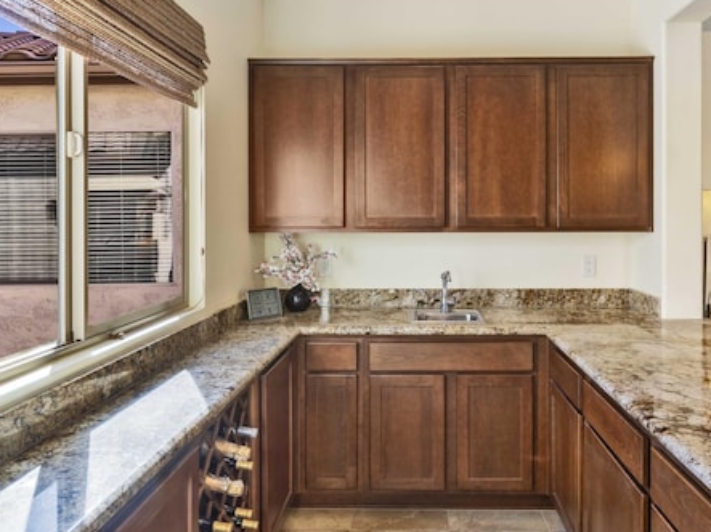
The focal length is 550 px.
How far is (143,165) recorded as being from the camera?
7.16 feet

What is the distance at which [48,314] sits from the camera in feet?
5.42

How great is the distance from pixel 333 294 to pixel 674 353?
1.91 m

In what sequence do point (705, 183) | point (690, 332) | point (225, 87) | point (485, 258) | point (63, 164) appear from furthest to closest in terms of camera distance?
point (705, 183) → point (485, 258) → point (225, 87) → point (690, 332) → point (63, 164)

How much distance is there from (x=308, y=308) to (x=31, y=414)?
193cm

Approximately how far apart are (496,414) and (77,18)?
2.24 meters

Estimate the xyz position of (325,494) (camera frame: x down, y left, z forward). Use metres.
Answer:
(1.12, 0.14, 2.73)

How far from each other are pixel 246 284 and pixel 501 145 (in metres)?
1.56

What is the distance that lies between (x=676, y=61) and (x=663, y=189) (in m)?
0.65

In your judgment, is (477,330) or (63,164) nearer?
(63,164)

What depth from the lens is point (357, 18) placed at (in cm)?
327

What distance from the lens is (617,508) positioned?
1.62m

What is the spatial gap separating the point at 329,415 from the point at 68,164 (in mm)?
1620

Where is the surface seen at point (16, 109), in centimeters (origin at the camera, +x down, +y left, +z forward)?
(-42, 89, 158)

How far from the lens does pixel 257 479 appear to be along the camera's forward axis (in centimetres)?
209

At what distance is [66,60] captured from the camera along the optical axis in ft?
5.44

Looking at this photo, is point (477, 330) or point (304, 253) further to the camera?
point (304, 253)

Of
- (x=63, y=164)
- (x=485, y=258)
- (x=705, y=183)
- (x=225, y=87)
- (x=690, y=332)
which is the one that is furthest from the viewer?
(x=705, y=183)

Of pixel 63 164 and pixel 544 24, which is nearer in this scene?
pixel 63 164

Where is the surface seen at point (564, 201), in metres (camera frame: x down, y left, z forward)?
(-0.35, -1.12, 2.85)

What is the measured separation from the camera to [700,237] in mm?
2618

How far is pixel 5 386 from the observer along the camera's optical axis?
137 centimetres

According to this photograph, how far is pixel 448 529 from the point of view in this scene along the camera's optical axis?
252cm
